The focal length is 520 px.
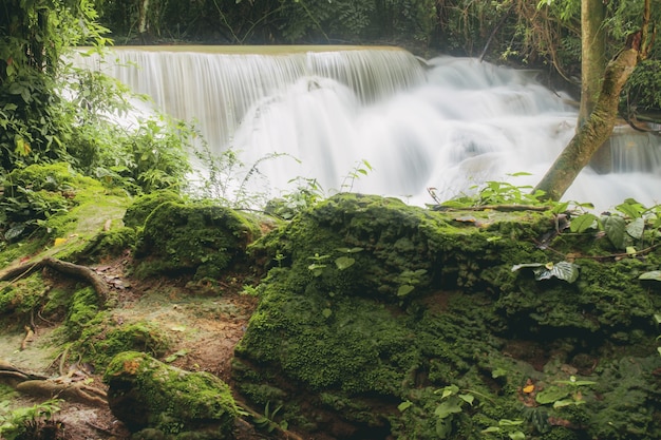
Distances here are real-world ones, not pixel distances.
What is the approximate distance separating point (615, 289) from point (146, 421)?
1.81 metres

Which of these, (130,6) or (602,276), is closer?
(602,276)

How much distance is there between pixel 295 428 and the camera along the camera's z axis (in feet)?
6.72

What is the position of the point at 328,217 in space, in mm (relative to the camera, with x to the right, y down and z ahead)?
(-8, -10, 2508)

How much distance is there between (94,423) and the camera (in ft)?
6.86

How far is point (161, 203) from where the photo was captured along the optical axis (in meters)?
3.27

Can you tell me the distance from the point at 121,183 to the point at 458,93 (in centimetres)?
916

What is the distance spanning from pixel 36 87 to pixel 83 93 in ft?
2.52

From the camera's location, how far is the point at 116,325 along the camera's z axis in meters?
2.59

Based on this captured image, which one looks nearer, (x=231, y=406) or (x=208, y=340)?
(x=231, y=406)

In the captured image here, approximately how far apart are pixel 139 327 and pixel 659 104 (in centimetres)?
1175

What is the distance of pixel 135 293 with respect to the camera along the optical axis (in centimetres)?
291

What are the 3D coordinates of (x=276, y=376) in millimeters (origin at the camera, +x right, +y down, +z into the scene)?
(-226, 650, 2172)

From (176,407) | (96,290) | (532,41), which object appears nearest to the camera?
(176,407)

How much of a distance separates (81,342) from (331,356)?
127 centimetres

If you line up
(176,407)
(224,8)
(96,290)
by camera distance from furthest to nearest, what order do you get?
(224,8)
(96,290)
(176,407)

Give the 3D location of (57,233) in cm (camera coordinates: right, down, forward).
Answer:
(-209, 11, 400)

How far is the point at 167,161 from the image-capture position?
579 cm

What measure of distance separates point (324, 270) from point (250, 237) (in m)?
0.70

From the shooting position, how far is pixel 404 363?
6.82 feet

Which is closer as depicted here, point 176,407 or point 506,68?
point 176,407

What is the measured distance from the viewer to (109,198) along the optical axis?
15.3 feet

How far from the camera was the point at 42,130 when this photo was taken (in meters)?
5.13
